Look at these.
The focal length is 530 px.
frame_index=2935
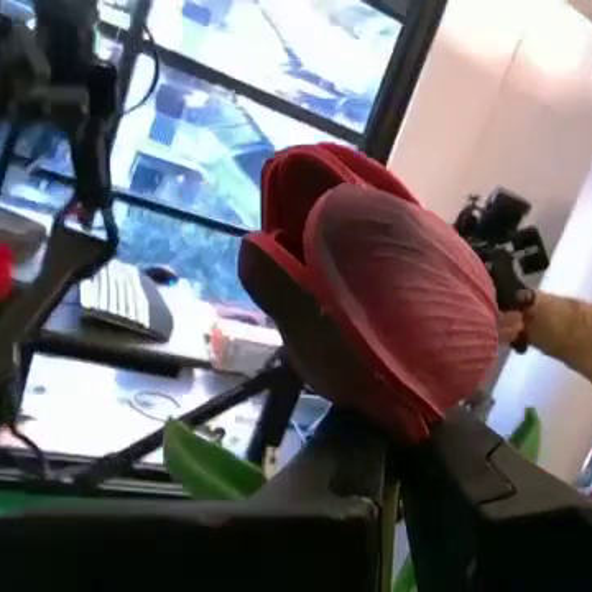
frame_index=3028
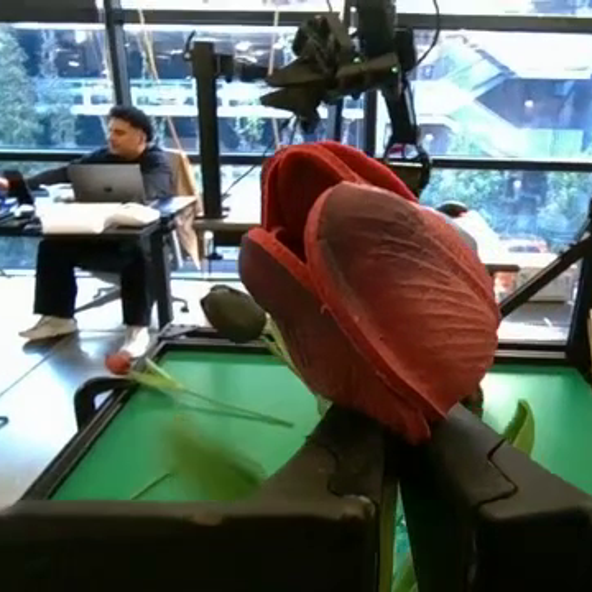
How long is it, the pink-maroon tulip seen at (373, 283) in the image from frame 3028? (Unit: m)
0.050 meters
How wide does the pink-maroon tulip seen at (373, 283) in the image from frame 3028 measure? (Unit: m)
0.036 meters
